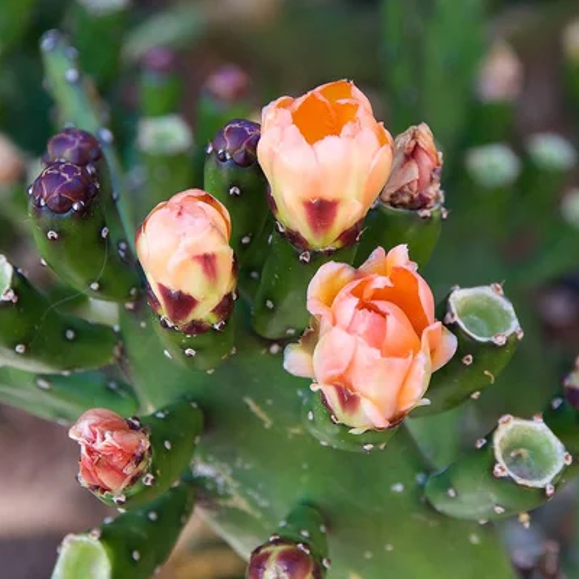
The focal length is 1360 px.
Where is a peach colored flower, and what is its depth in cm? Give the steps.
Pixel: (371, 339)
Opposite edges: (361, 430), (381, 248)
Apparent size = sqrt((381 - 361)**2 + (430 - 248)**2) = 183 px
Actual size ~ 4.0 cm
Depth = focal length * actual size / apparent size = 1360 * 4.0 / 183 = 29.7 cm
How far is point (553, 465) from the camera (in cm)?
33.3
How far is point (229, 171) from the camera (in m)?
0.328
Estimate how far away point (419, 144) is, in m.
0.334
